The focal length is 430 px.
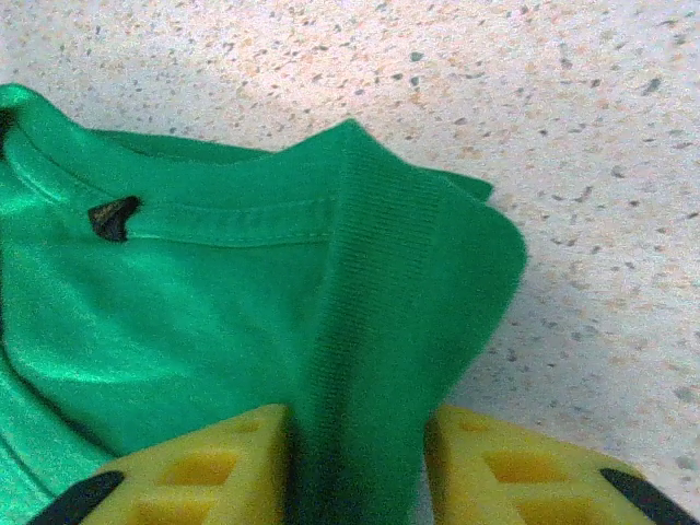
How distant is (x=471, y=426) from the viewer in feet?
0.259

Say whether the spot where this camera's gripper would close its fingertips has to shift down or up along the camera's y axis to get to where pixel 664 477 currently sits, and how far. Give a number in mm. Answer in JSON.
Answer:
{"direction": "down", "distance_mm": 20}

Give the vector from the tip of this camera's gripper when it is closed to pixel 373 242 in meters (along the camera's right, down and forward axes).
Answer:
(0.003, -0.040, 0.001)

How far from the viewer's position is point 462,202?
98mm

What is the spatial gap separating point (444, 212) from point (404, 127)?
62 millimetres

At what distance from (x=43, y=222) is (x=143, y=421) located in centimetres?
8.6

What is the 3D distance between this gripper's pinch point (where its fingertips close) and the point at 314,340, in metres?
0.021

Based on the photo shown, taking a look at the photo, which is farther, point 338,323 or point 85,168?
point 85,168

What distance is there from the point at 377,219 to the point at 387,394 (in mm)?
38

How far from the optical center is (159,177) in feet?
0.469

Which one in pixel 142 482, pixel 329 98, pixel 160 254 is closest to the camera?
pixel 142 482

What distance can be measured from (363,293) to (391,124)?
7.9 cm

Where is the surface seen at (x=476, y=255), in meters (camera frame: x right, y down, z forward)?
(0.029, -0.003, 0.098)

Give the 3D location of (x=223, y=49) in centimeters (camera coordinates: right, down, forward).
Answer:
(-5.4, -9.2, 18.1)

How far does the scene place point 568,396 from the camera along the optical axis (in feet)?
0.396

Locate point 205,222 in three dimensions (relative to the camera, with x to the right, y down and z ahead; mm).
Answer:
(-46, -14, 135)

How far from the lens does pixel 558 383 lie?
0.122 meters

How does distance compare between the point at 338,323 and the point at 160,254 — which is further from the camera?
the point at 160,254

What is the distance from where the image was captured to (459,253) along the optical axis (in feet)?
0.317

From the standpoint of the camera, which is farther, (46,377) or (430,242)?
(46,377)

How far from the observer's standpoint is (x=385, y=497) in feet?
0.293

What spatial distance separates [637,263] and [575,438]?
0.052 metres

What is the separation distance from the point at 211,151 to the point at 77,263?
0.063 m

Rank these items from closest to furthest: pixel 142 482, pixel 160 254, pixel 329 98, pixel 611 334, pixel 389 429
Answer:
1. pixel 142 482
2. pixel 389 429
3. pixel 611 334
4. pixel 160 254
5. pixel 329 98

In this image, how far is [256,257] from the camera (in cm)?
12.8

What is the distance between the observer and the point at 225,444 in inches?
2.85

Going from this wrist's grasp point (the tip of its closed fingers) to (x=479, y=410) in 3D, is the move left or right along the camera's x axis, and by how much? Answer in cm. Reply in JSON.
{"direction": "right", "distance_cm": 3.7}
